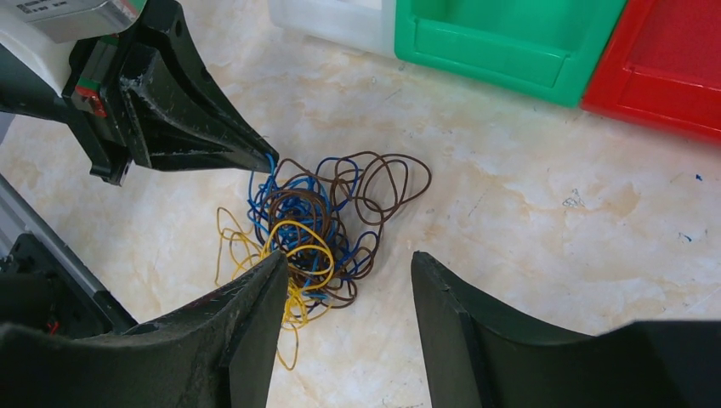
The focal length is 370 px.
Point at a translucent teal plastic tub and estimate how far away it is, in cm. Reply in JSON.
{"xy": [521, 44], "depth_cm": 20.6}
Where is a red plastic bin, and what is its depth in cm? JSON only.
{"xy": [654, 88], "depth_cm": 17.8}
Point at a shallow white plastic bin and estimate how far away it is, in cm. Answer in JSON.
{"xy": [354, 23], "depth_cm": 26.1}
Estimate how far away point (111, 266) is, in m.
0.37
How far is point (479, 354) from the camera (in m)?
0.07
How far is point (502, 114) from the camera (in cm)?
24.8
